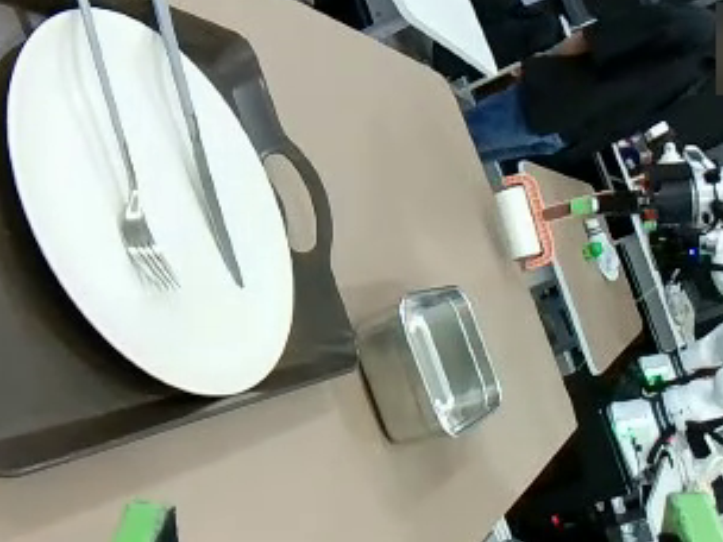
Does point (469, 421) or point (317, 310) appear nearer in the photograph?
point (317, 310)

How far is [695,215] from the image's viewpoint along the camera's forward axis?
117.3cm

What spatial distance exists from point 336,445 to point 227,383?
158 millimetres

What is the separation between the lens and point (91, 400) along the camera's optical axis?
42.9cm

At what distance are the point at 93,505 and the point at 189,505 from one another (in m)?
0.07

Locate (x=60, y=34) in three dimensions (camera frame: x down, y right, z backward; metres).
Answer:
(-0.139, -0.178, -0.478)

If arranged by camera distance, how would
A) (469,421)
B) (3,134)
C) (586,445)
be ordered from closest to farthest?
(3,134) → (469,421) → (586,445)

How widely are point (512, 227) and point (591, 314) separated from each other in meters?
1.13

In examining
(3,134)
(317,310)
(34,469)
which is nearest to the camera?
(34,469)

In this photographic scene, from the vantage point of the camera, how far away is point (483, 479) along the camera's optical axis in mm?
865

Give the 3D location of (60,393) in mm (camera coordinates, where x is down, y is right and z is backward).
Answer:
(61, -151, -413)

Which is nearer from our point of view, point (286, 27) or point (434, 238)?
point (286, 27)

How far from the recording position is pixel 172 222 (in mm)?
532

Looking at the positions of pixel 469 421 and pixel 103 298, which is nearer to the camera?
pixel 103 298

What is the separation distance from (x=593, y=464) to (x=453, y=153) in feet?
3.98

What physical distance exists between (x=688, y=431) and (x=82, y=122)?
2473 mm

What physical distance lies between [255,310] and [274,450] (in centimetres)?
9.4

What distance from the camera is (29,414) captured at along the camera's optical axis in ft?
1.28

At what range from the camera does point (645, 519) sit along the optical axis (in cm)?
215.5

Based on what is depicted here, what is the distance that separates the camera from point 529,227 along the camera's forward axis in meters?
1.24

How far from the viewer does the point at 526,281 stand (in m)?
1.31

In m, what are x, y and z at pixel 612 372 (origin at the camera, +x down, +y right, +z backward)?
(0.287, 0.709, -2.369)

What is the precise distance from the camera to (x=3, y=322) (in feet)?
1.30
